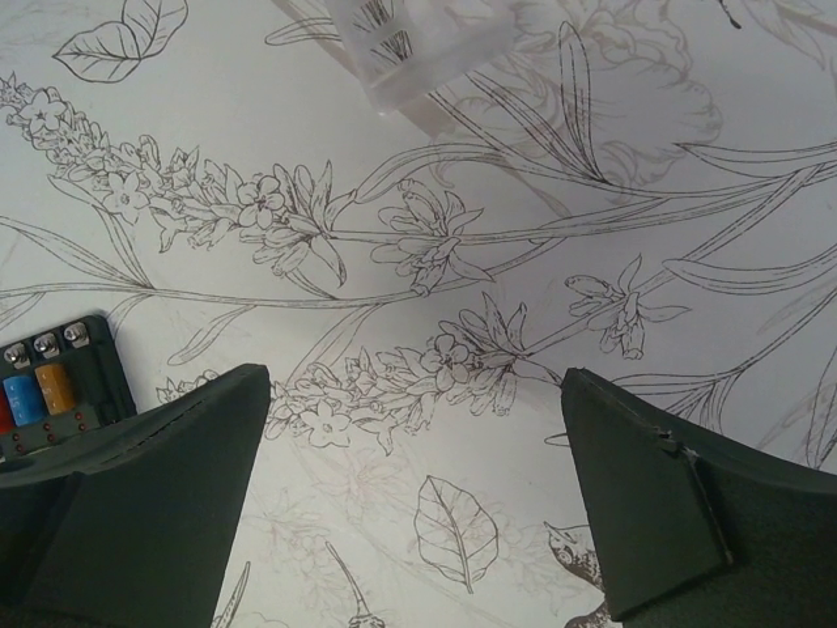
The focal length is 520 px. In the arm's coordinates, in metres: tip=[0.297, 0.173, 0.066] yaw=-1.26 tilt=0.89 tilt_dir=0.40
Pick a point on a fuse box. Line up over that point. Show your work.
Fuse box: at (54, 380)
Spot straight below the gripper: (425, 362)
Offset right in the picture: about -0.143 m
Offset up in the picture: about -0.007 m
Picture right, in the arm's axes = (cos(yaw), sin(yaw)) = (cos(-1.26), sin(-1.26)) = (0.306, -0.952)
Picture up, in the arm's axes = (-sin(yaw), cos(yaw)) = (0.952, 0.306)
Move = offset right * picture right + offset up * picture up = -0.143 * (0.306, -0.952) + (-0.007) * (0.952, 0.306) = (-0.050, 0.134) m
Goal = tip + move = (0.297, 0.173) + (-0.050, 0.134) = (0.247, 0.307) m
Length of the move = sqrt((-0.050)^2 + 0.134^2) = 0.143 m
Lined up to begin with (within 0.02 m)? 0.143 >= 0.02, so no
